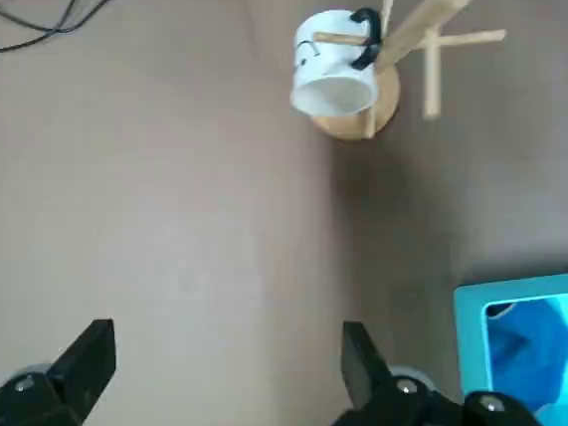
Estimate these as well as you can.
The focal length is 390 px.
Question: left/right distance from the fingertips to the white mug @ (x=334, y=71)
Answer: Right by 9.0 centimetres

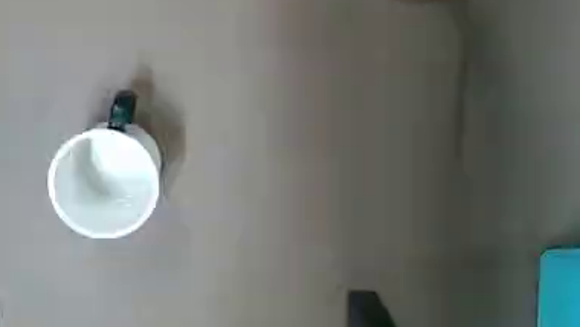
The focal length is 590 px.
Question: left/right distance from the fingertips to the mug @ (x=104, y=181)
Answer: Left by 10.2 centimetres

